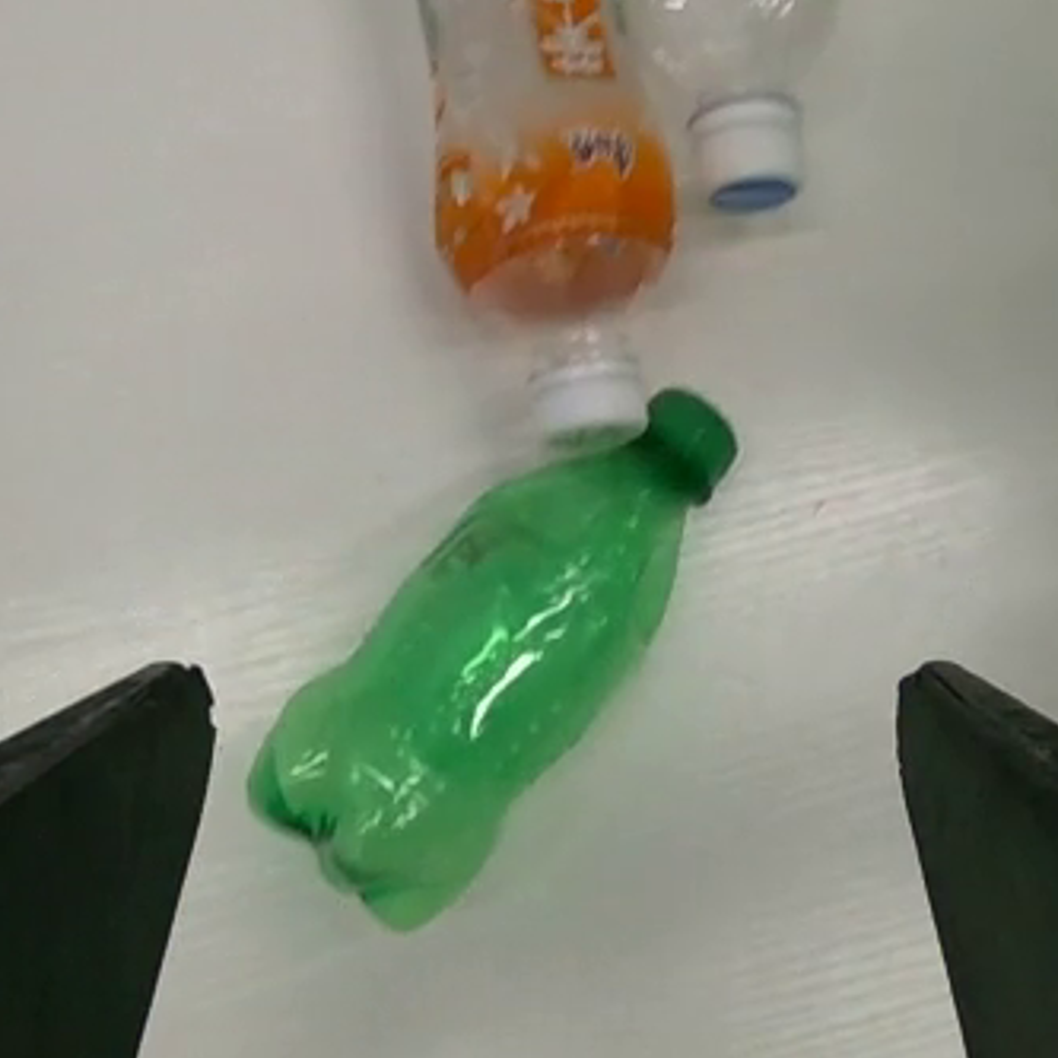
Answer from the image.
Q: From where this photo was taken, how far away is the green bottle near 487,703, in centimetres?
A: 29.1
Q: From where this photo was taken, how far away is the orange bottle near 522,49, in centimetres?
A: 31.4
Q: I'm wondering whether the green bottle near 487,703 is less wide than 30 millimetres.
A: no
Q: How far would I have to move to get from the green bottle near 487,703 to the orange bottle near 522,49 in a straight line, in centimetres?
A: 16.4
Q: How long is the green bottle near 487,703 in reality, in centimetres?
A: 15.5
